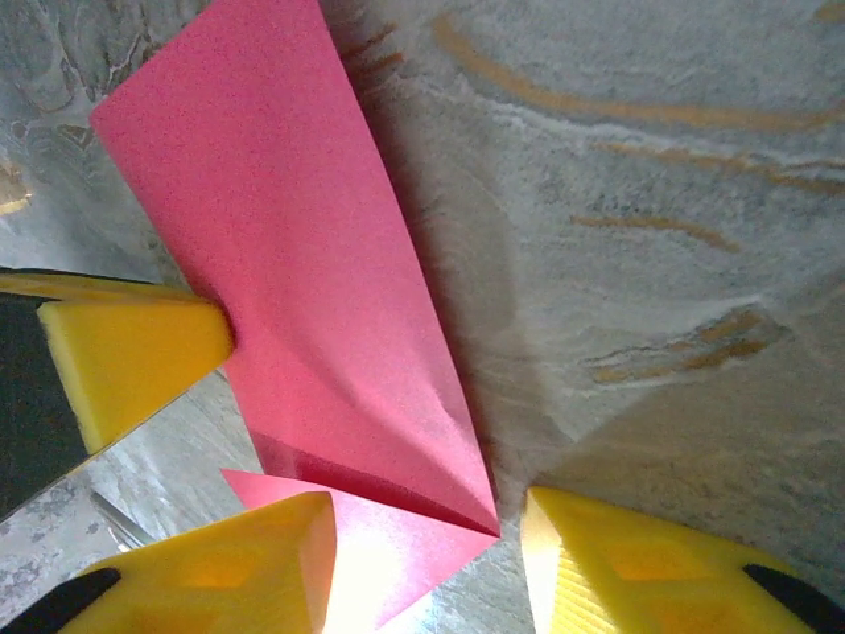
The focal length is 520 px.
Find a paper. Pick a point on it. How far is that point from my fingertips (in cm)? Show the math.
Where the fingertips would meet: pixel (430, 512), depth ≈ 9.3 cm
Paper: pixel (235, 135), depth ≈ 9.7 cm
Forward = object depth - fingertip depth = 9.7 - 9.3 = 0.4 cm
Right of the fingertips ≈ -3.7 cm
Down from the fingertips ≈ -7.0 cm
Straight-line distance = √(forward² + right² + down²) = √(0.4² + (-3.7)² + (-7.0)²) = 7.9 cm
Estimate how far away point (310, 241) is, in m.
0.096
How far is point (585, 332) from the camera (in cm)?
7.0
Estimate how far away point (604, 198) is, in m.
0.060
